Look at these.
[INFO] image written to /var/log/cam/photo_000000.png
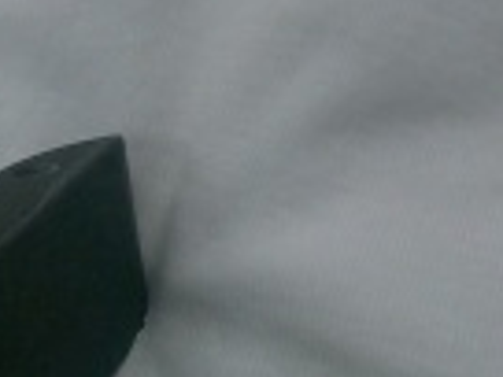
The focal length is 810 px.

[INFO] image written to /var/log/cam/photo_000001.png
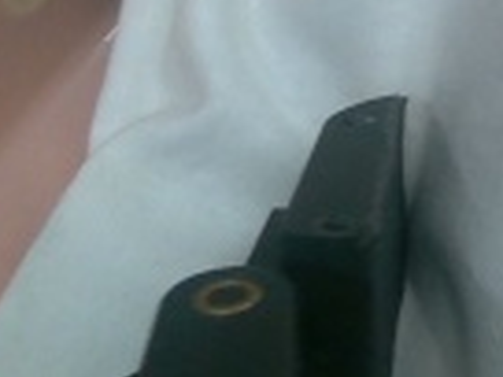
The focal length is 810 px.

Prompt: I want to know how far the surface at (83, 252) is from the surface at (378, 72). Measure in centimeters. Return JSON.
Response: {"estimate_cm": 4.2}

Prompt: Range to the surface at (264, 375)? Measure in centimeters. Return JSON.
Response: {"estimate_cm": 6.2}

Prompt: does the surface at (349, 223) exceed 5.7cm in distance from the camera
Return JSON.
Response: {"estimate": true}

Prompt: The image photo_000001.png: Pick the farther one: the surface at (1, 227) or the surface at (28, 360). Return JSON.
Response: {"estimate": "surface at (1, 227)"}

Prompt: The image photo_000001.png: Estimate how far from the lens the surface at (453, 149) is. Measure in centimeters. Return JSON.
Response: {"estimate_cm": 8.8}

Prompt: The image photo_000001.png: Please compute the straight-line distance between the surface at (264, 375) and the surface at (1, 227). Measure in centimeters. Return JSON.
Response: {"estimate_cm": 9.2}

